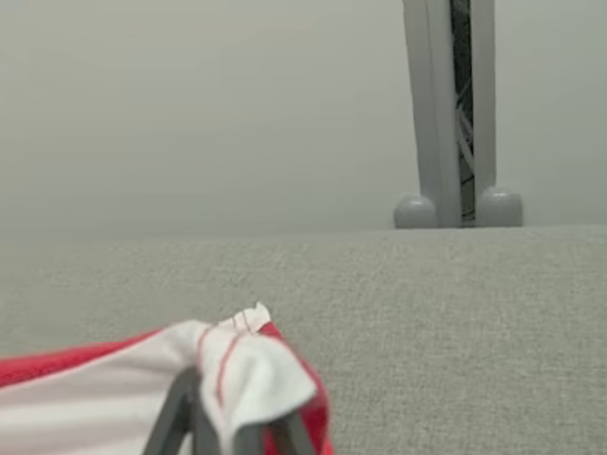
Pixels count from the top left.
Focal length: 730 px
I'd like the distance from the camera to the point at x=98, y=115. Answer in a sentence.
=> The estimated depth of the point at x=98, y=115 from the camera is 0.718 meters.
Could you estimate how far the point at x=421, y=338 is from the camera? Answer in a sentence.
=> The point at x=421, y=338 sits 0.311 meters from the camera.
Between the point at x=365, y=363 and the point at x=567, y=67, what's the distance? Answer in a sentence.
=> The segment joining the point at x=365, y=363 and the point at x=567, y=67 has a length of 0.405 meters.
